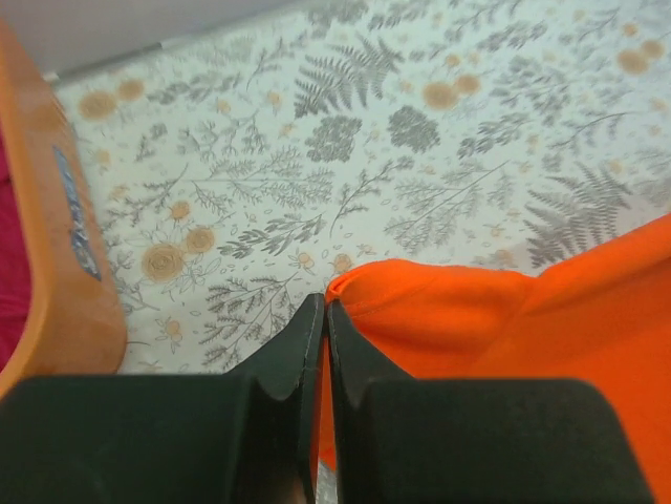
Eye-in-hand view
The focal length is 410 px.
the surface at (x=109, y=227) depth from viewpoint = 40.6 cm
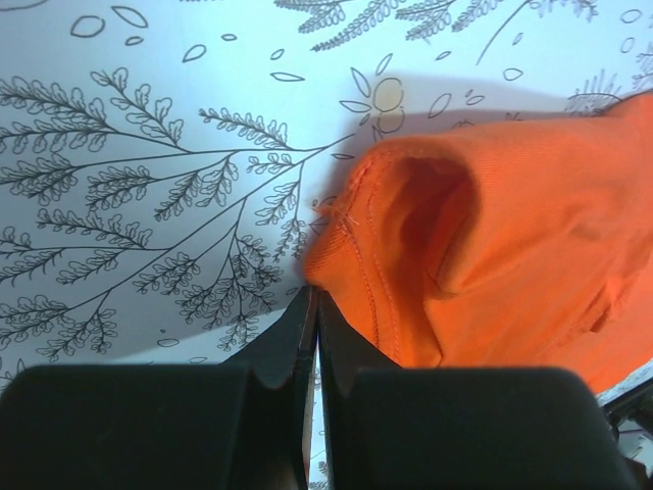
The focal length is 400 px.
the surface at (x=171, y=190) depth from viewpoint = 10.7 cm
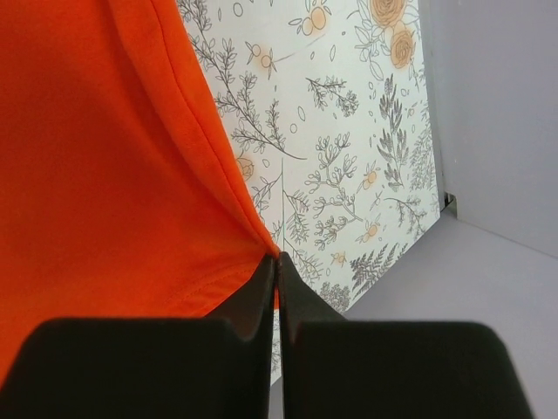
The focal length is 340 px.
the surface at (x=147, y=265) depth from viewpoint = 17.6 cm
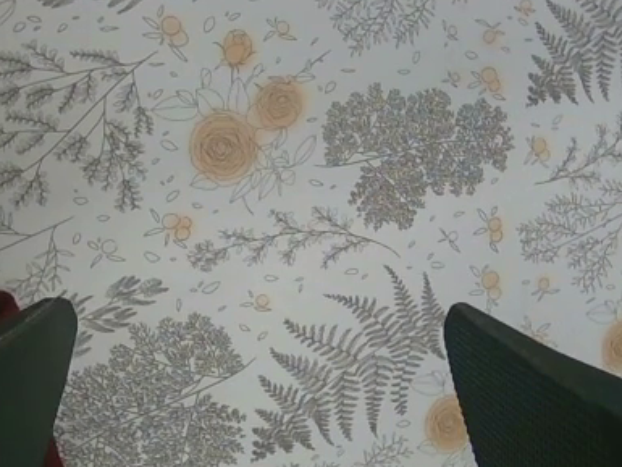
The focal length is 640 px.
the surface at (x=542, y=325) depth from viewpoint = 44.7 cm
